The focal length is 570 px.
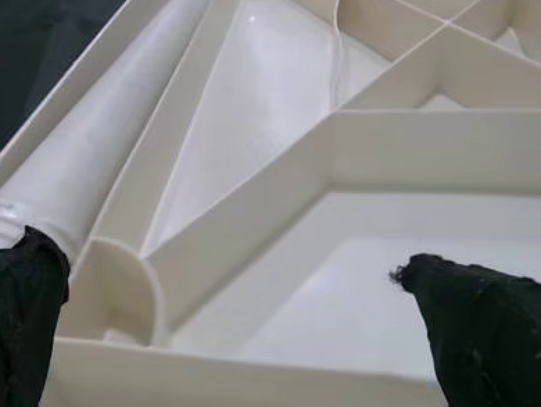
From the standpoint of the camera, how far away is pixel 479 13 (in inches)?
11.27

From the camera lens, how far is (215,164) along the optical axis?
0.23 m

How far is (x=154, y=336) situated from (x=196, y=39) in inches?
7.29

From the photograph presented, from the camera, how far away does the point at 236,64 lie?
310 millimetres

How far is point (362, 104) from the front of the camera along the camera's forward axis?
0.23 metres

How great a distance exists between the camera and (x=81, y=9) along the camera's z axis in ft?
1.38

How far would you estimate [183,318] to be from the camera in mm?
173

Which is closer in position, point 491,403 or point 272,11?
point 491,403

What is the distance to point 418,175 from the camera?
217mm

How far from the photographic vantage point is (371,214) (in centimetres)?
20.7

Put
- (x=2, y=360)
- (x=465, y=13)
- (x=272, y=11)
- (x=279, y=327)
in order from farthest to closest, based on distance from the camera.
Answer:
(x=272, y=11)
(x=465, y=13)
(x=279, y=327)
(x=2, y=360)

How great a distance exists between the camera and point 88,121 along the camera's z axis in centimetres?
20.9

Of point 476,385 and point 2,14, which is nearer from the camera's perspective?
point 476,385

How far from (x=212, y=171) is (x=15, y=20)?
292 mm

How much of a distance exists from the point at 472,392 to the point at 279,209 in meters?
0.12

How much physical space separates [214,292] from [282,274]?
0.02 m

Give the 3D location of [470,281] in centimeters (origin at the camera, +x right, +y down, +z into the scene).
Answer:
(3.0, 1.2, 8.8)

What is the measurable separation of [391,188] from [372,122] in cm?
2.7

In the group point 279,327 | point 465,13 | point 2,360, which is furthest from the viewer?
point 465,13

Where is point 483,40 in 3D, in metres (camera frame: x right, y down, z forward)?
(0.090, -0.069, 0.249)

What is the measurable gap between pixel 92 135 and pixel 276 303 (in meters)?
0.09

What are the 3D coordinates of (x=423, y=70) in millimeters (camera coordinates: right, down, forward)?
(67, -58, 257)

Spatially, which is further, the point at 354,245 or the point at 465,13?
the point at 465,13
